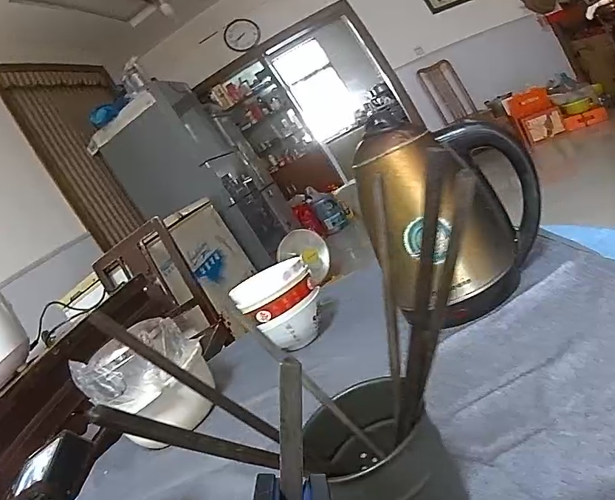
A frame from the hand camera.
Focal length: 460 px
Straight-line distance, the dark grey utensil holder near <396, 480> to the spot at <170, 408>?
about 0.4 m
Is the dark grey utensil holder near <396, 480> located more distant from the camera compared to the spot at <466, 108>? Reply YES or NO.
NO
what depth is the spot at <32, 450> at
about 0.6 m
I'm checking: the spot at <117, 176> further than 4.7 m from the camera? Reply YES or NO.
NO
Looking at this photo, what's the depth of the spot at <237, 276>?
about 2.6 m
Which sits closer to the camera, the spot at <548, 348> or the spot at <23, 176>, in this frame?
the spot at <548, 348>
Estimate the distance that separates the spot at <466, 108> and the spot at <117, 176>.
about 3.3 m
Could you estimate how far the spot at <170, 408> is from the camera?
about 0.6 m
